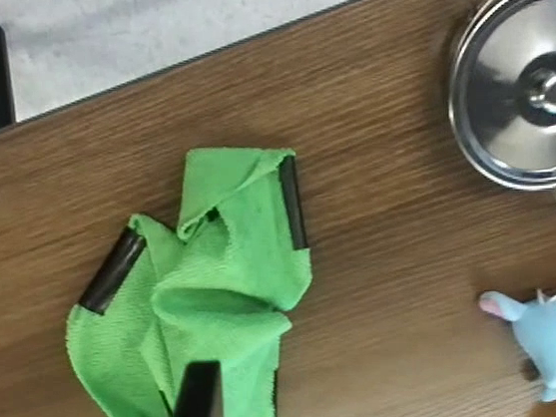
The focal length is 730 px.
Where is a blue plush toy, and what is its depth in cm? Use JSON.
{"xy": [555, 334], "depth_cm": 39.3}
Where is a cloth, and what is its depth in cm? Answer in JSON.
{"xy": [218, 276], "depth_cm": 34.0}
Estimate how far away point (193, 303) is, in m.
0.351
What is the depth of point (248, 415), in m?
0.393
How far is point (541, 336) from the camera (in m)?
0.395
